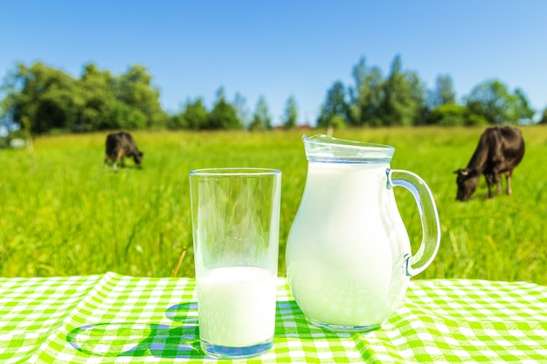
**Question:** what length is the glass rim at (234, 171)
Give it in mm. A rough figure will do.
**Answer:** 74 mm

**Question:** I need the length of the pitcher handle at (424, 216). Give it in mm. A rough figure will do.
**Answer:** 80 mm

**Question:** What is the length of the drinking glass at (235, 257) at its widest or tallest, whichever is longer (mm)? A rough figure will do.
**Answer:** 149 mm

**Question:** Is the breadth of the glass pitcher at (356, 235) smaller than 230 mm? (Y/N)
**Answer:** Y

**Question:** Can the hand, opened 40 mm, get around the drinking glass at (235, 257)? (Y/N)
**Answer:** N

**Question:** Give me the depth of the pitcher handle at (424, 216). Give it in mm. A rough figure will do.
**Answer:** 644 mm

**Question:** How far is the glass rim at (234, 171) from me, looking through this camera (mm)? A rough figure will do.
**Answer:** 623 mm

